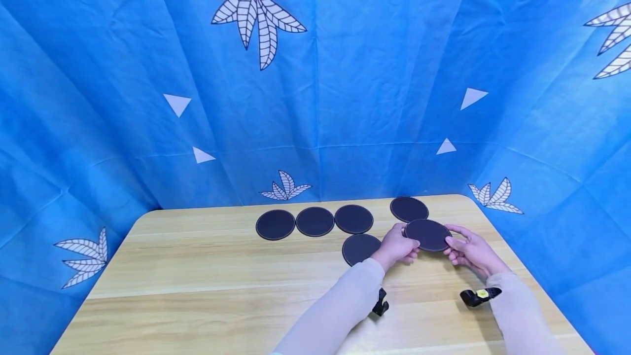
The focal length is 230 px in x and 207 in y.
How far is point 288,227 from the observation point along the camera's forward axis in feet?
2.14

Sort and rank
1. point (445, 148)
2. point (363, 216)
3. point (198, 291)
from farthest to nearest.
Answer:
1. point (363, 216)
2. point (445, 148)
3. point (198, 291)

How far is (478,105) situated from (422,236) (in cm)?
36.2

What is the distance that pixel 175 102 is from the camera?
0.48 metres

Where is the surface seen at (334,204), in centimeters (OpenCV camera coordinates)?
(4.5, 9.2, 71.4)

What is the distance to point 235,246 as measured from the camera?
61.7 cm

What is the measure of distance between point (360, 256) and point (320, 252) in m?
0.10

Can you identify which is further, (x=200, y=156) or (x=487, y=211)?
(x=487, y=211)

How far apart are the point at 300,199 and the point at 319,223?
0.350 feet

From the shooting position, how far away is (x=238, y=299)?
51.2 cm

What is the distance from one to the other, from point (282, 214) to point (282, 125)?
30.0 centimetres

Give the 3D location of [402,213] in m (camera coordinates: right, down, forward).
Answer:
(0.240, 0.114, 0.676)

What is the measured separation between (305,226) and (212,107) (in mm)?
402

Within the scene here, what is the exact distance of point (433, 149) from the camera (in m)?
0.61

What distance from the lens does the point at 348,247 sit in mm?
600

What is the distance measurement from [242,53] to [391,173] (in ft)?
1.60

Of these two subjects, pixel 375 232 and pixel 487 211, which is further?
pixel 487 211

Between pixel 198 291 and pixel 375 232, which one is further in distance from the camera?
pixel 375 232

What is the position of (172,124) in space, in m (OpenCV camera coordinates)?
(-0.327, -0.130, 0.516)

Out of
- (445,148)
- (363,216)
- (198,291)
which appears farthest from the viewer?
(363,216)

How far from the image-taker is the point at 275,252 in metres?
0.60

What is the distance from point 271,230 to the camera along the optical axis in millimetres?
649

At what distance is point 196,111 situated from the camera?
49.4 centimetres
